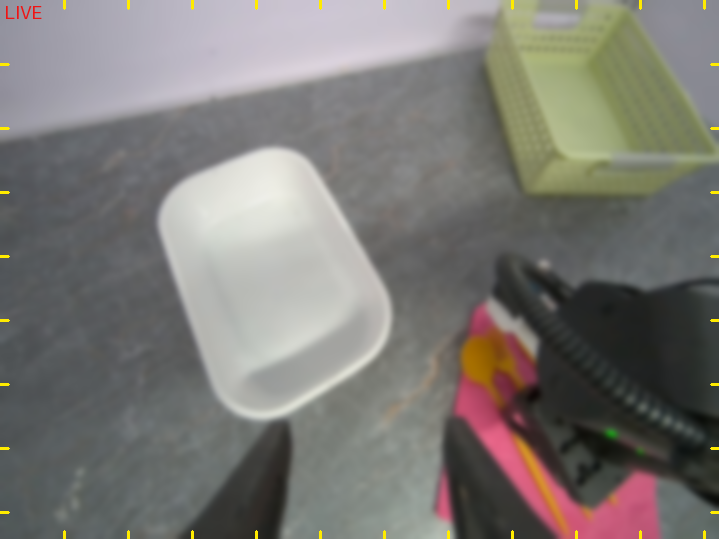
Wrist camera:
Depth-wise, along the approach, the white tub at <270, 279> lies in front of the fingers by 9.5 inches.
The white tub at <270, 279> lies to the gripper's left.
